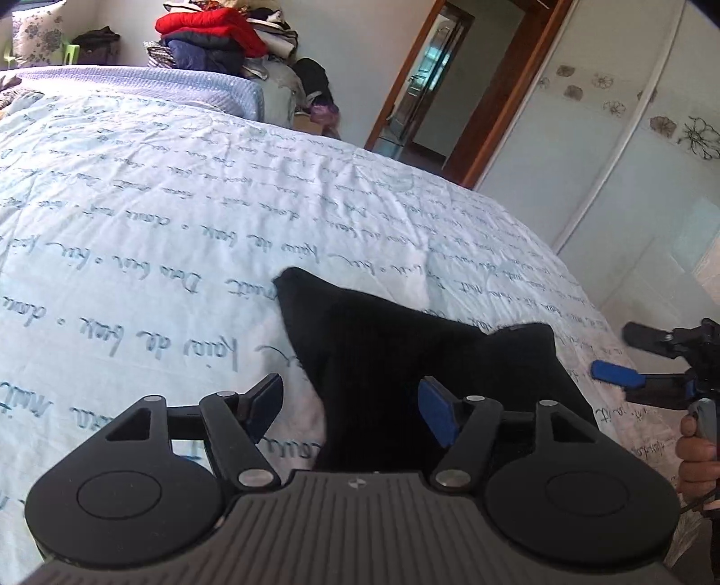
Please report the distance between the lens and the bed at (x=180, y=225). 277 mm
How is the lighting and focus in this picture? The room is lit well enough to see clearly, though the image looks a little soft.
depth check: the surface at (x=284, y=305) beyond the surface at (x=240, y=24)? no
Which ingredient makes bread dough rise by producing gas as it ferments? Yeast
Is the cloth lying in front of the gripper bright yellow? No, it's black
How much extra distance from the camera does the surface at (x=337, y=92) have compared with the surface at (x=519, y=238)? 1510 mm
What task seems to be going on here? Handling or folding black cloth
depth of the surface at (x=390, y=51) 1977 mm
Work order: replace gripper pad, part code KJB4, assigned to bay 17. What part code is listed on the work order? KJB4
